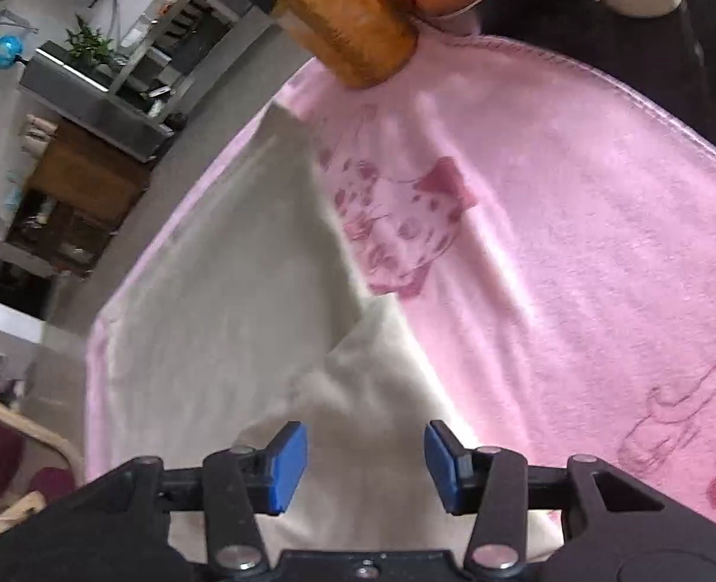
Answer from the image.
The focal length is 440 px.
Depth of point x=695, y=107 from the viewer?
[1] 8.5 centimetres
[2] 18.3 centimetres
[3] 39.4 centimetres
2
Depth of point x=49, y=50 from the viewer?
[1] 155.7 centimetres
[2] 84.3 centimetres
1
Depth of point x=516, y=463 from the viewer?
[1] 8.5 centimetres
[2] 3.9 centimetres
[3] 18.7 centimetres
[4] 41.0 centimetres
1
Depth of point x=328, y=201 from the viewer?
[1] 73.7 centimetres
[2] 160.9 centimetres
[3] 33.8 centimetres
3
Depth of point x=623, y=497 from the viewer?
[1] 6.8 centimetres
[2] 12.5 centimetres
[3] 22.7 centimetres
1
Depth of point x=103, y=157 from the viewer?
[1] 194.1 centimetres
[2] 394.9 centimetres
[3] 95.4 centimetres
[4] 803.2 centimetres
1
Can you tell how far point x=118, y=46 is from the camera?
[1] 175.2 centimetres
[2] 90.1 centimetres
1
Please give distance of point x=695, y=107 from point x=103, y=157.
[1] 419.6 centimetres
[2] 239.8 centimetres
2
